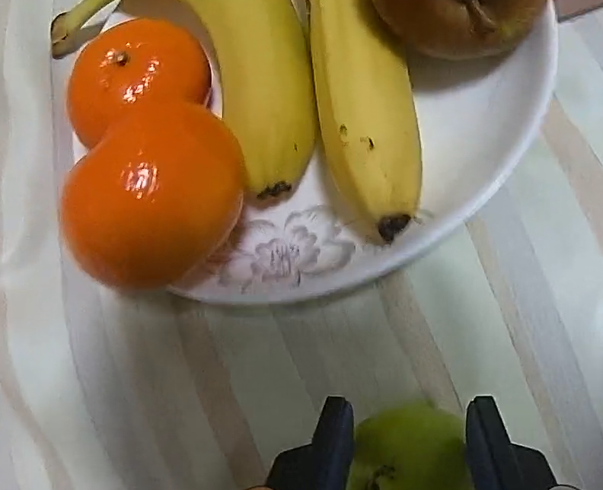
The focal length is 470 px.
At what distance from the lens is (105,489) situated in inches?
5.87

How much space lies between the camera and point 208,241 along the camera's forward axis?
13.4 cm

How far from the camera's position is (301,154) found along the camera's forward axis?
0.482 ft

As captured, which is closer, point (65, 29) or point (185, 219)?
point (185, 219)

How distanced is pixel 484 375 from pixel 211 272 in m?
0.094

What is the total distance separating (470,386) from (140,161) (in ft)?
0.382

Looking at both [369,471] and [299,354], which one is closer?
[369,471]

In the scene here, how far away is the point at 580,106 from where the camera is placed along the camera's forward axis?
0.459 ft

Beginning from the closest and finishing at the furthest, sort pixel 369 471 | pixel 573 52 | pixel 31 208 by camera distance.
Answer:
pixel 369 471 → pixel 573 52 → pixel 31 208

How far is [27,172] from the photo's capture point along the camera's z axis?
0.588ft

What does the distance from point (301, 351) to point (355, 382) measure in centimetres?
2.0

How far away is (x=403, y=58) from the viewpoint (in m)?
0.139

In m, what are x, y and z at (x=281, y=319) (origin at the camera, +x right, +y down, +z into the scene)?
(-0.007, 0.024, 0.151)

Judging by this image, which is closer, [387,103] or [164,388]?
[387,103]

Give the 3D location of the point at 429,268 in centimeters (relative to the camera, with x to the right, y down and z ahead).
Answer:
(4.0, 0.7, 14.2)

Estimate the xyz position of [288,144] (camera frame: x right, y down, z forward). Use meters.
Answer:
(-0.005, -0.031, 0.144)

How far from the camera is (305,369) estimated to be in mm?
147

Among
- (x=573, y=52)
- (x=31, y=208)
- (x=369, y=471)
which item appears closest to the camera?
(x=369, y=471)

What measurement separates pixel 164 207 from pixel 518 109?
110 mm

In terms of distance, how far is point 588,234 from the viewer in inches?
5.17

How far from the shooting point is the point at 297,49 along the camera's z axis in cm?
15.1

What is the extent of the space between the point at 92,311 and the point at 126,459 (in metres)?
0.056

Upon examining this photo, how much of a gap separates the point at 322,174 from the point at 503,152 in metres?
0.060
